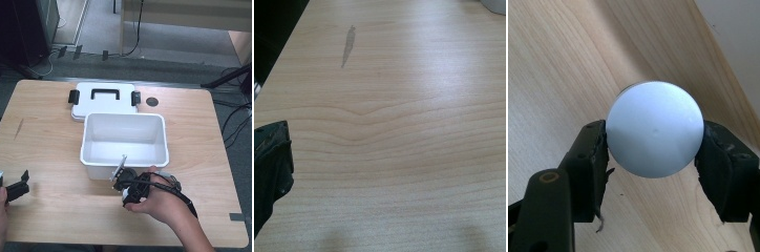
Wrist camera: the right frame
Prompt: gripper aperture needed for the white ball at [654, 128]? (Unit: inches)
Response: 1.5 in.

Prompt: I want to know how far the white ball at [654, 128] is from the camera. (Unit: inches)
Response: 3.5 in.

